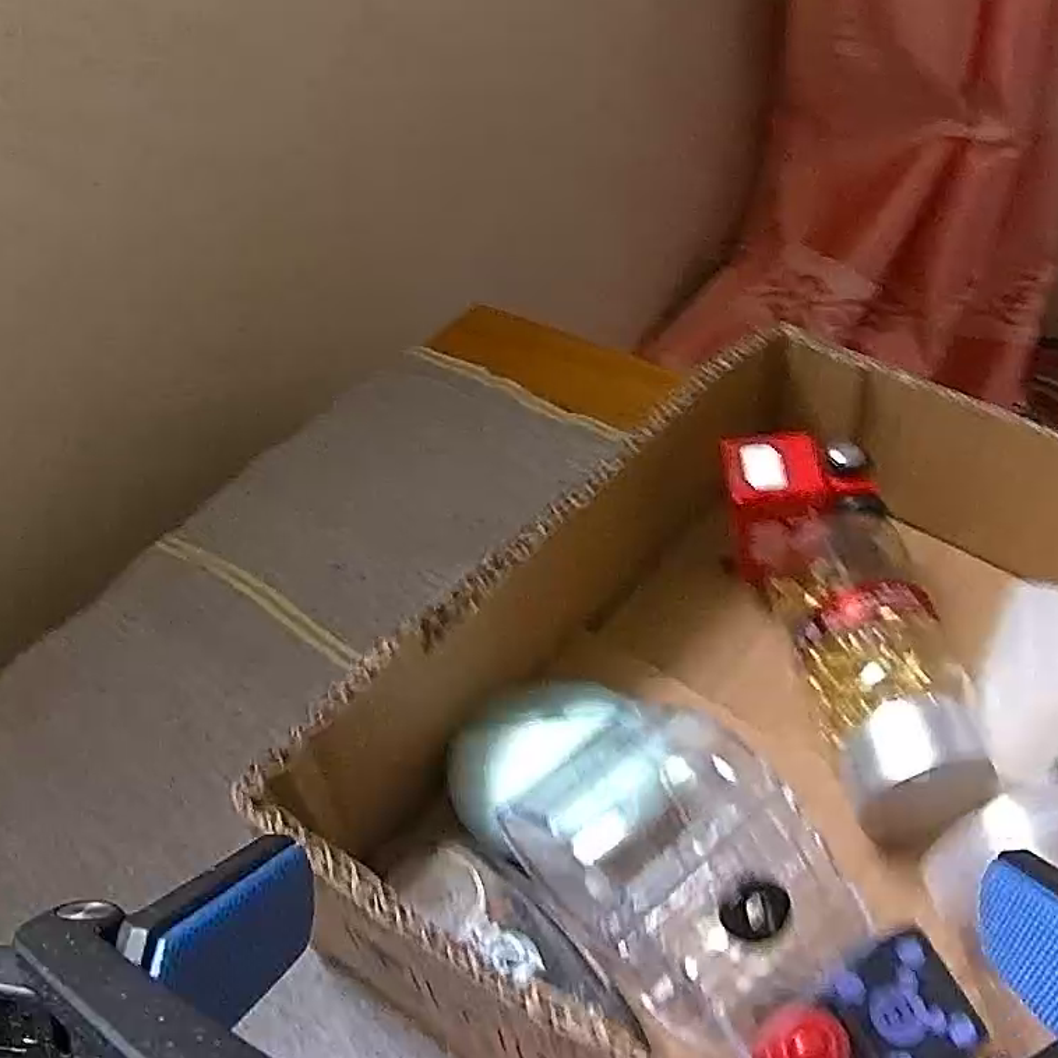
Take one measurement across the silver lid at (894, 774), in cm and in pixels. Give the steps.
Physical size ≈ 3.7 cm
Edges: (848, 793), (980, 740)
Apparent size = √((980 − 848)² + (793 − 740)²) = 142 px
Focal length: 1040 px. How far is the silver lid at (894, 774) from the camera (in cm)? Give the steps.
Depth = focal length × physical size ÷ apparent size = 1040 × 3.7 ÷ 142 = 27.1 cm
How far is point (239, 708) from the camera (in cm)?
32.0
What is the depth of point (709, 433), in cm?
34.6
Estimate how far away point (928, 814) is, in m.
0.26
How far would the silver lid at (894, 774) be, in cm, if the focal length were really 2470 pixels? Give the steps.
Depth = focal length × physical size ÷ apparent size = 2470 × 3.7 ÷ 142 = 64.4 cm
